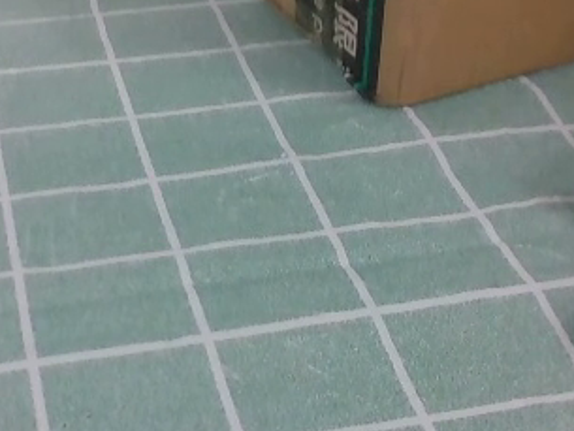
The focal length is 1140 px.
Tell me how far it is between pixel <251, 85> and pixel <454, 236>. Report lengths in inches. A rough figure will do. Answer in a sentence.
The segment joining pixel <251, 85> and pixel <454, 236> has a length of 4 inches.
How far is pixel <503, 185> located from pixel <89, 326>? Report lengths in inches. A rough figure will do. Tell me briefly.
The estimated distance from pixel <89, 326> to pixel <503, 185> is 6 inches.
When you look at this photo, can you tell me which of the two, pixel <89, 326> or pixel <251, 85>, is positioned farther away from the camera that took it? Answer in a sentence.
Given pixel <89, 326> and pixel <251, 85>, the farther one from the lens is pixel <251, 85>.
Work out how far pixel <215, 424> is from the camera's viewpoint. Report lengths in inches. A rough figure will do. Tell me briefly.
The picture puts pixel <215, 424> at a depth of 11 inches.
